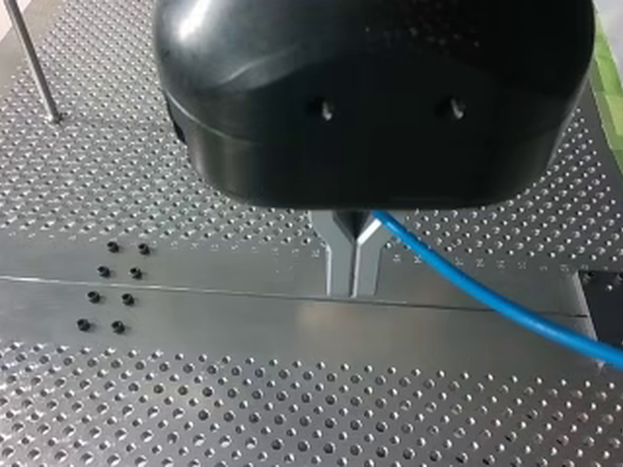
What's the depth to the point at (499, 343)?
0.513 metres
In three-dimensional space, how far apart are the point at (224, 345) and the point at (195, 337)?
0.027 metres
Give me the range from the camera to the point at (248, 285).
0.549 metres
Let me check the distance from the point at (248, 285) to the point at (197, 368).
0.095 metres
